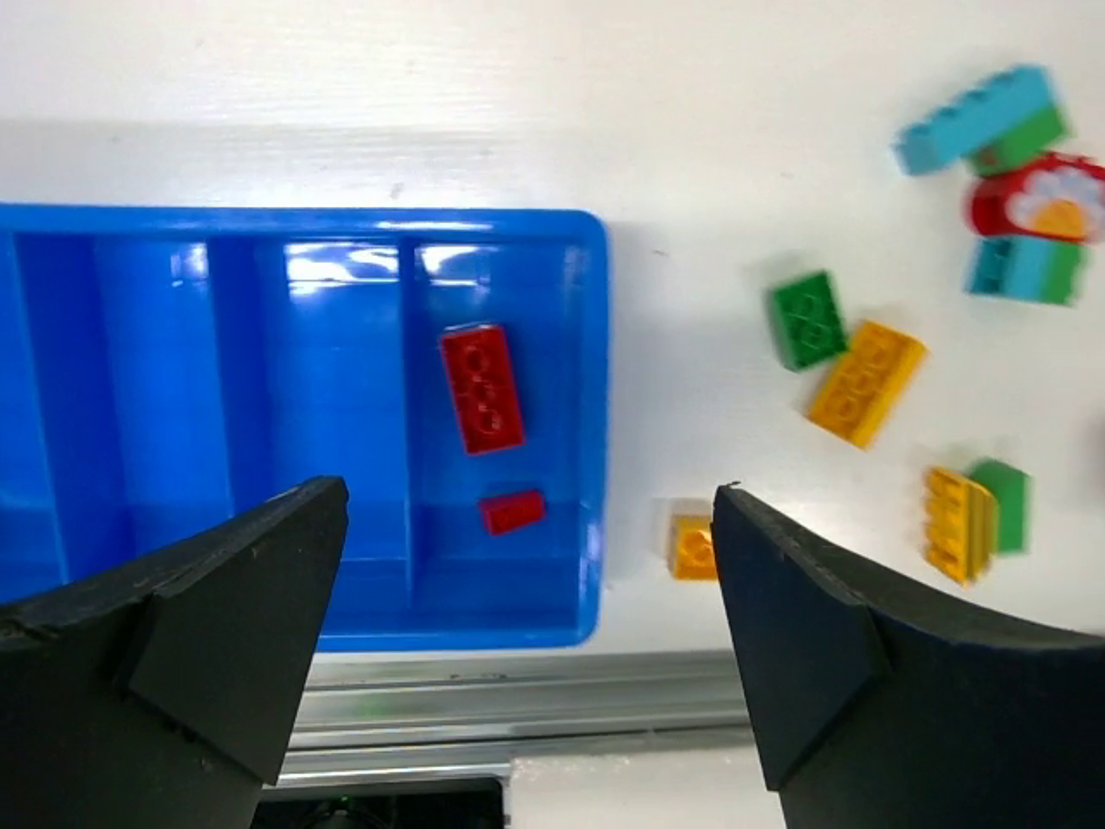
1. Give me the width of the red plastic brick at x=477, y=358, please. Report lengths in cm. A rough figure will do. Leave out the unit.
3
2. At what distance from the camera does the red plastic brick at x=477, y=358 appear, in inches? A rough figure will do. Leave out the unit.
14
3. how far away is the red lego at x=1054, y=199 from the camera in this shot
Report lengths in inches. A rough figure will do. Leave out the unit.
13
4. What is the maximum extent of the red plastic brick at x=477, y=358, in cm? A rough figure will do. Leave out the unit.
6
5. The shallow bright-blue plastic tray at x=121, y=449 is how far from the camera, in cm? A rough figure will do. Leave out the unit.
37
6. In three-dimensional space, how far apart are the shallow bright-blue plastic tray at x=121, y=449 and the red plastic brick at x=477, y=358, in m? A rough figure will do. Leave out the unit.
0.20
